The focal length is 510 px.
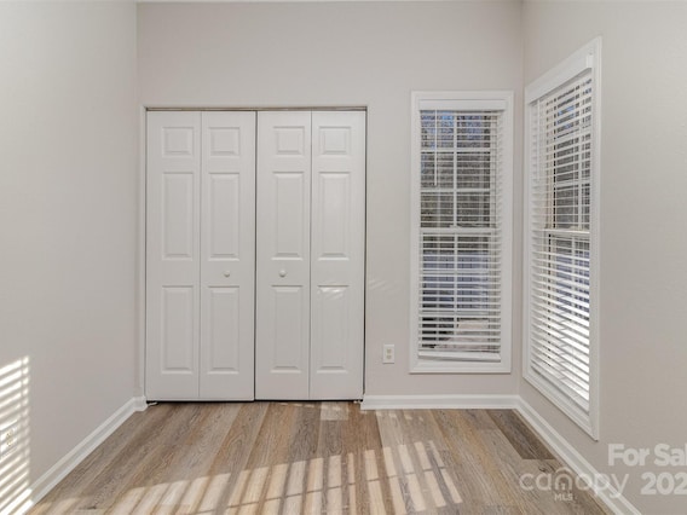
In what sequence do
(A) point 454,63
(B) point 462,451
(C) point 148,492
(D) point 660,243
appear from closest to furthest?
1. (D) point 660,243
2. (C) point 148,492
3. (B) point 462,451
4. (A) point 454,63

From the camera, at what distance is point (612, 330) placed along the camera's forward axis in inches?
91.0

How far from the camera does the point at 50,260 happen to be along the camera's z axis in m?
2.51

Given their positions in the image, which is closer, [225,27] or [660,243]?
[660,243]

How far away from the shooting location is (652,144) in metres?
2.04

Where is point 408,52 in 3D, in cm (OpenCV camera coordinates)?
(45, -142, 355)

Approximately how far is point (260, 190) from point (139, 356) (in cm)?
146

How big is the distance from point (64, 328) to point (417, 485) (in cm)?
195

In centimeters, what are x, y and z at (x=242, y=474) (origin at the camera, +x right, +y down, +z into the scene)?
(-51, 111, 262)

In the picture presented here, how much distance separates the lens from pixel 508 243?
3.55 metres

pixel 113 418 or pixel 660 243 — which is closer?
pixel 660 243

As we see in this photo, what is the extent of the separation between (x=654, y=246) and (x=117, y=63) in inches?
126

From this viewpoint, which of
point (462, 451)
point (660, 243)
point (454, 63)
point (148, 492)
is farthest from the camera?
point (454, 63)

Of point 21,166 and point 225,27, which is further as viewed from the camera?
point 225,27

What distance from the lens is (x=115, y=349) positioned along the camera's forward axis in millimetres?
3294

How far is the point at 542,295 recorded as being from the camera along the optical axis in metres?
3.24

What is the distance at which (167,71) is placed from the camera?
11.7ft

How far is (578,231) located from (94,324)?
9.03 ft

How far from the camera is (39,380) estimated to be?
242 centimetres

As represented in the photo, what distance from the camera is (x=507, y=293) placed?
11.7 feet

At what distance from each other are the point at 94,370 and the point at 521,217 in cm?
288

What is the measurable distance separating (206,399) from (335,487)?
5.09 ft

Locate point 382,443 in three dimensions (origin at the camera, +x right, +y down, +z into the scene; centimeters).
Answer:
(23, 109, 300)
